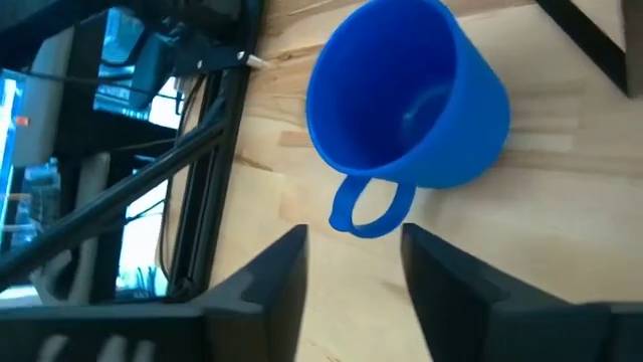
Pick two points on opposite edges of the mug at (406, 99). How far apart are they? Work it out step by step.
Physical span ≈ 8.4 cm
Edges: (320, 154), (479, 53)
Span in pixels = √((479 - 320)² + (154 - 53)²) = 188 px
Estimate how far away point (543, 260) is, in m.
0.18
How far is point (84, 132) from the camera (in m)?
0.59
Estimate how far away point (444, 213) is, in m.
0.22
